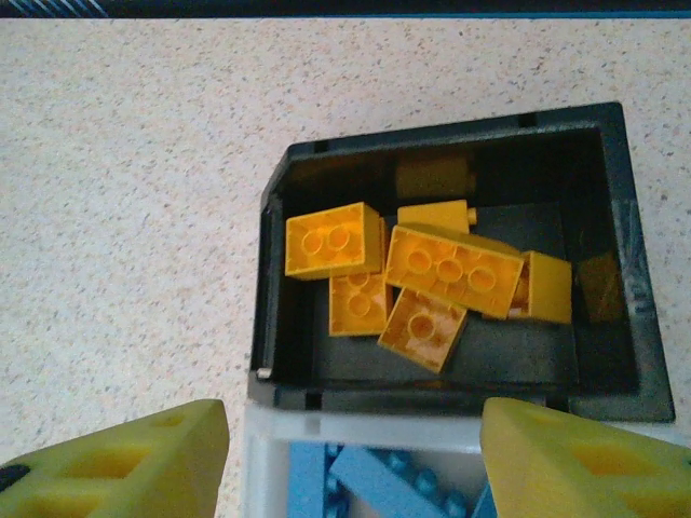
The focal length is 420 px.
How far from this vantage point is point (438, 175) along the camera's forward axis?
20.7cm

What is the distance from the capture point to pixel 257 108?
31.4 centimetres

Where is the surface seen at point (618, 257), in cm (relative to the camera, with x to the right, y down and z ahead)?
(9.8, -0.2, 15.1)

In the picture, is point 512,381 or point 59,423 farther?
point 59,423

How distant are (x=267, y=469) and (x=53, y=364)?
211 mm

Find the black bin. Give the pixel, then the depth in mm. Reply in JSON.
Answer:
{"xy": [632, 270], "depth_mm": 147}

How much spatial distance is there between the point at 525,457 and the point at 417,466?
0.15 meters

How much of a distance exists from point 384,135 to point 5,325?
340 mm

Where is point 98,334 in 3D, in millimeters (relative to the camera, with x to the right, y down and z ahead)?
(-181, 51, 305)

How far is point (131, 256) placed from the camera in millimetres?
314

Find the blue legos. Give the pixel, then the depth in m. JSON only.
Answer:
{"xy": [373, 480], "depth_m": 0.195}

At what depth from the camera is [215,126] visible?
32.2 centimetres

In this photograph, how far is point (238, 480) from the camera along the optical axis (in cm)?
24.9

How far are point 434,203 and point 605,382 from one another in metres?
0.12

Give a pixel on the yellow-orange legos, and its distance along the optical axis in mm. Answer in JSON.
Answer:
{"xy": [451, 270], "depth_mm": 209}

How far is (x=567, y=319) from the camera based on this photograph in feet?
0.68

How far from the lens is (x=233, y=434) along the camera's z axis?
256 millimetres

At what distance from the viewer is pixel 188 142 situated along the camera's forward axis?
12.81 inches

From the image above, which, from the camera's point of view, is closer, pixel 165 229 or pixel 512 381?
pixel 512 381

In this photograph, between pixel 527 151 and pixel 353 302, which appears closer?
pixel 527 151
